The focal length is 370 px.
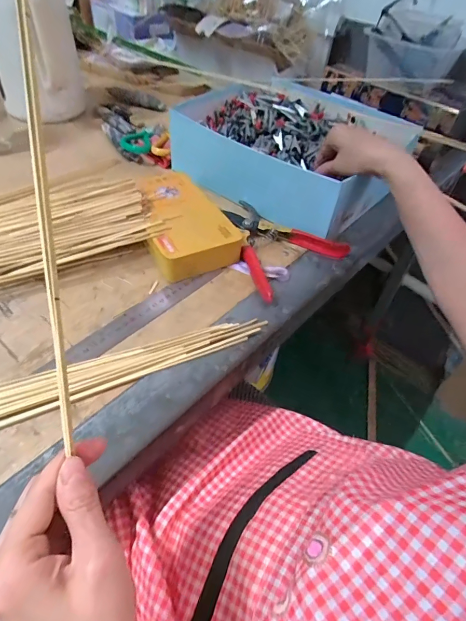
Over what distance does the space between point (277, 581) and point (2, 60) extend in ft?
2.730

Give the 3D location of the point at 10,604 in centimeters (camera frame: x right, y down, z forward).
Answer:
(-10.0, 13.2, 16.7)

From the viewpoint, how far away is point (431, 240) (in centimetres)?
42.2

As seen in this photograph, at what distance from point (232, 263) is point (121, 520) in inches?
12.01

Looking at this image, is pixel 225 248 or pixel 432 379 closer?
pixel 225 248

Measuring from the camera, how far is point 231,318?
42.4 centimetres

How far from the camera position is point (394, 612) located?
180mm

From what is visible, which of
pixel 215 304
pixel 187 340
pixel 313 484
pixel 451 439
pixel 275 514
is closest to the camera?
pixel 275 514

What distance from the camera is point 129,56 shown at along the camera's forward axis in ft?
2.919

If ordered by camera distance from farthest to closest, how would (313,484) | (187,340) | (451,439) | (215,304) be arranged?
(451,439)
(215,304)
(187,340)
(313,484)

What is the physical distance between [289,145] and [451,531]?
0.571 m

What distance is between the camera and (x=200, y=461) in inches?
15.34

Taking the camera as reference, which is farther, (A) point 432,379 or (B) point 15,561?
(A) point 432,379

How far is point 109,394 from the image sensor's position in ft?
1.141

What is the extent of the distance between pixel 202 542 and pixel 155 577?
4.4cm

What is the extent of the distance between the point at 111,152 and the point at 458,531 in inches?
27.15

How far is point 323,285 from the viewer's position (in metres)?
0.477

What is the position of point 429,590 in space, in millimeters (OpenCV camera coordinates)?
(95, 135, 179)

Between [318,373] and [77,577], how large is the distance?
1099 mm

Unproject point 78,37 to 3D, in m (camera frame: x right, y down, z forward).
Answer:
(-0.409, -0.725, 0.994)

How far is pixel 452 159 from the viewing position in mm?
702

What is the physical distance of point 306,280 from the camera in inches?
18.77
